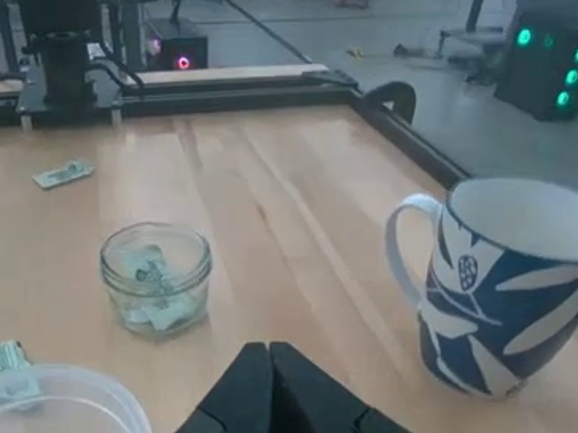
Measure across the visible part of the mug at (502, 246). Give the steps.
Real size ≈ 11.8 cm
Opposite edges: (422, 353), (549, 184)
Size in pixels = √((549 - 422)² + (353 - 184)²) = 211 px
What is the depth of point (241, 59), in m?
3.51
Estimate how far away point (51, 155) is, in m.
0.57
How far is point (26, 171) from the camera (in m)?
0.54
